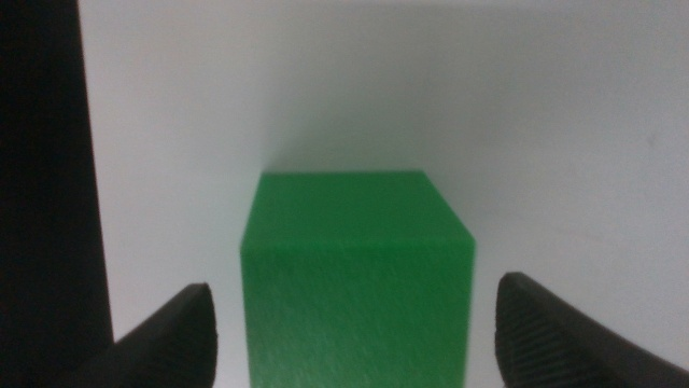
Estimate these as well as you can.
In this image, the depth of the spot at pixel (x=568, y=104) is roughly 0.152m.
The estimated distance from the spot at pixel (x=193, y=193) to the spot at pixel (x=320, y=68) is 0.054m.
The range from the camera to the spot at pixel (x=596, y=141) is 0.156m.
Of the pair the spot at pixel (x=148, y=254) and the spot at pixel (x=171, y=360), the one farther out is the spot at pixel (x=148, y=254).
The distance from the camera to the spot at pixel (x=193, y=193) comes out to 0.149m.
